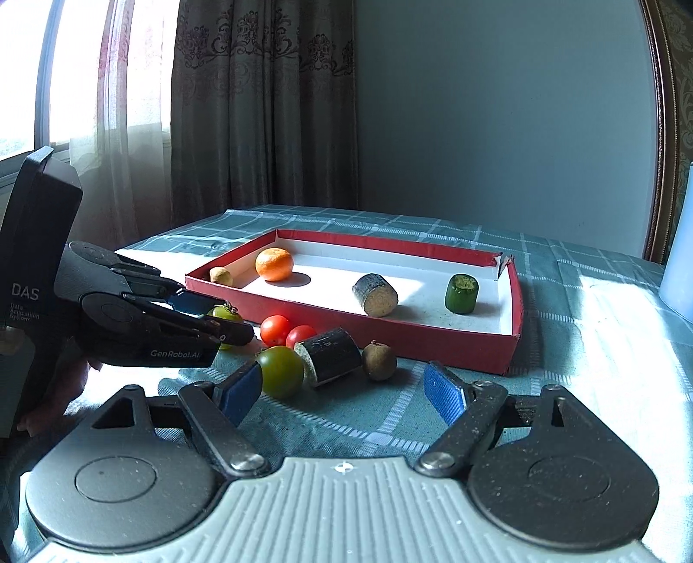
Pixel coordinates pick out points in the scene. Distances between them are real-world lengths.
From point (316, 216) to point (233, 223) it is 18.2 centimeters.
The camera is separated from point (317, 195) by 134.2 centimeters.
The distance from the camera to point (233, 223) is 65.8 centimeters.
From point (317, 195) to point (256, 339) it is 116.3 centimeters.
